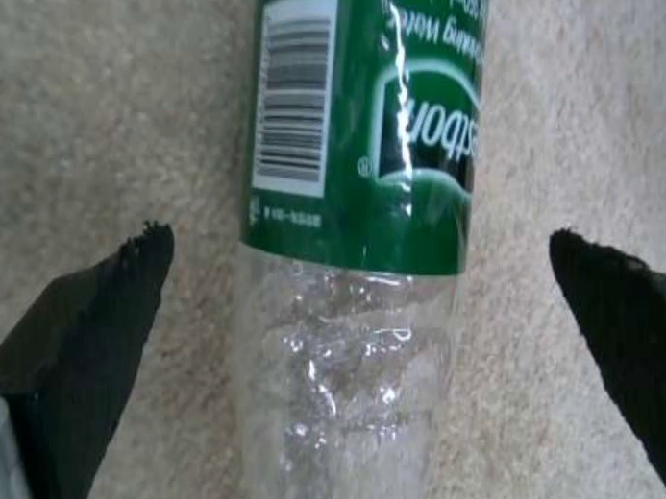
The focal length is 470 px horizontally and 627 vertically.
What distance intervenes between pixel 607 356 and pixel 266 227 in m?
0.083

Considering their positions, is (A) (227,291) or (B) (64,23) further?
(A) (227,291)

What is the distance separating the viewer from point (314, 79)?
11.0cm

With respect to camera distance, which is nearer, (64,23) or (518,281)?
(64,23)

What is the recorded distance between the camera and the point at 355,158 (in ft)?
0.359

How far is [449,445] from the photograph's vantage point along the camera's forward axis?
0.620 feet

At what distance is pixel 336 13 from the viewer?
107mm

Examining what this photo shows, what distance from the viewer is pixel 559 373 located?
0.738ft

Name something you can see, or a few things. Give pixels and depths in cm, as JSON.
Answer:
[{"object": "bottle", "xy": [360, 184], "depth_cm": 11.0}]

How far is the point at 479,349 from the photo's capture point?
19.5cm

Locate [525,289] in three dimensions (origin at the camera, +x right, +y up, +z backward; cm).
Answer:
(8.5, -1.3, -20.8)

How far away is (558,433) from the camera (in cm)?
22.7

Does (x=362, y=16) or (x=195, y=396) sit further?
(x=195, y=396)

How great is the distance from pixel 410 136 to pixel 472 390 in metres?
0.113

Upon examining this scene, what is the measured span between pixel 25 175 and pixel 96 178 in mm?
16

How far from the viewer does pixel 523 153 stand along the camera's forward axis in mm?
202

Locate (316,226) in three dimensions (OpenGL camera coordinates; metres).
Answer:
(-0.004, 0.004, -0.113)
